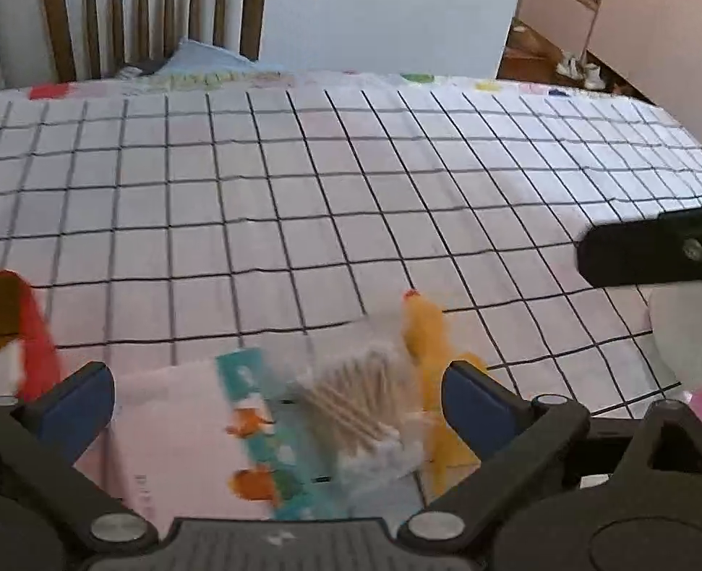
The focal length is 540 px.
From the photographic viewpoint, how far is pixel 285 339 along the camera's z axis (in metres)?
0.312

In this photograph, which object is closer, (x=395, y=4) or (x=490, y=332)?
(x=490, y=332)

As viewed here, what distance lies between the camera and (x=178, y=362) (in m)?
0.287

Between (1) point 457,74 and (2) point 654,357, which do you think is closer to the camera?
(2) point 654,357

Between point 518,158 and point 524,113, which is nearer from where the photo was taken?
point 518,158

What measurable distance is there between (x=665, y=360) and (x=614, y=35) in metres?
2.514

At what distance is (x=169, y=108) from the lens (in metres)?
0.449

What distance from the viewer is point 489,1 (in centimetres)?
124.2

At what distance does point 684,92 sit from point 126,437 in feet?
8.178

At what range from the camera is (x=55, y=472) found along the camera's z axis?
0.227ft

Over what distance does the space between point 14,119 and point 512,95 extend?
52.4 centimetres

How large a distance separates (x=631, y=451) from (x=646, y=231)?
73 mm

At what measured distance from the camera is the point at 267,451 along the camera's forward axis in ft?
0.781

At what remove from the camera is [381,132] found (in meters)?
0.471

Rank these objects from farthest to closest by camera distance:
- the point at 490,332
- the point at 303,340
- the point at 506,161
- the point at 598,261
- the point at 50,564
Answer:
1. the point at 506,161
2. the point at 490,332
3. the point at 303,340
4. the point at 598,261
5. the point at 50,564

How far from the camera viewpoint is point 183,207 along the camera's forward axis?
1.209 ft

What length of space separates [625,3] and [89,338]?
269.2 centimetres

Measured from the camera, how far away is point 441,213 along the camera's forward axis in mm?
409

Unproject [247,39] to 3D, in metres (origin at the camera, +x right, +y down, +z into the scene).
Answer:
(-0.191, -0.471, 0.953)

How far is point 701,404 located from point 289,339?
27.3cm

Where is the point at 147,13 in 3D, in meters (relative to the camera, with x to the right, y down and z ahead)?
(-0.401, -0.547, 0.938)

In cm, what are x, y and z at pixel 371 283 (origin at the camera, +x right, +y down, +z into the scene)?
(1.4, -0.1, 35.1)

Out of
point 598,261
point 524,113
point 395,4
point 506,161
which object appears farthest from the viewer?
point 395,4
